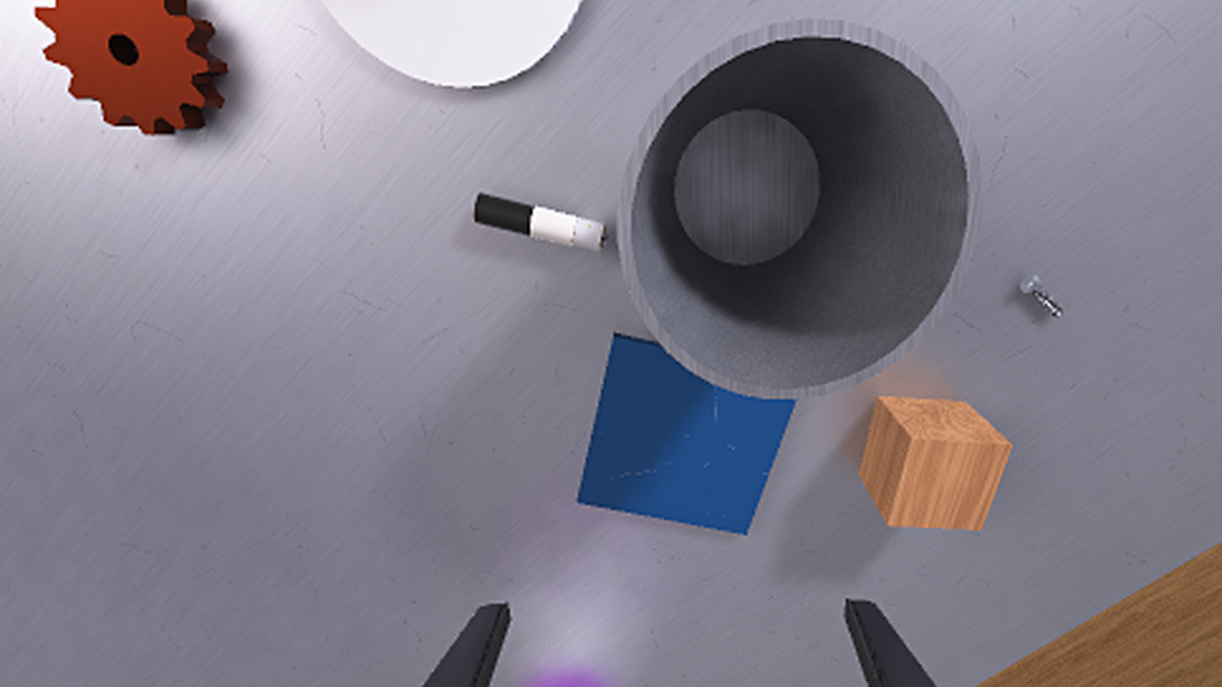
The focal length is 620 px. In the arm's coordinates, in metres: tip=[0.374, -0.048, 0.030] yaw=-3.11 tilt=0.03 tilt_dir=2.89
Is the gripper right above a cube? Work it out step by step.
Cube: at (932, 463)
Spot straight below the gripper: (667, 391)
Gap right in the image ≈ 0.098 m
Gap up in the image ≈ -0.017 m
Image right, in the arm's axes = (cos(yaw), sin(yaw)) = (cos(-3.11), sin(-3.11)) = (-1.000, -0.032)
Image up, in the arm's axes = (-sin(yaw), cos(yaw)) = (0.032, -1.000)
Move = gap right · image right + gap up · image up = 0.098 · (-1.000, -0.032) + (-0.017) · (0.032, -1.000) = (-0.099, 0.014) m
New position = tip + move = (0.374, -0.048) + (-0.099, 0.014) = (0.275, -0.034) m
Distance to move = √((-0.099)² + 0.014²) = 0.100 m
Lined up (within 0.02 m)? 0.100 ≥ 0.02, so no
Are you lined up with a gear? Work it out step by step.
Gear: at (107, 41)
Spot straight below the gripper: (667, 391)
Gap right in the image ≈ -0.166 m
Gap up in the image ≈ 0.118 m
Image right, in the arm's axes = (cos(yaw), sin(yaw)) = (cos(-3.11), sin(-3.11)) = (-1.000, -0.032)
Image up, in the arm's axes = (-sin(yaw), cos(yaw)) = (0.032, -1.000)
Move = gap right · image right + gap up · image up = -0.166 · (-1.000, -0.032) + 0.118 · (0.032, -1.000) = (0.170, -0.113) m
New position = tip + move = (0.374, -0.048) + (0.170, -0.113) = (0.544, -0.161) m
Distance to move = √(0.170² + (-0.113)²) = 0.204 m
Lined up (within 0.02 m)? 0.204 ≥ 0.02, so no
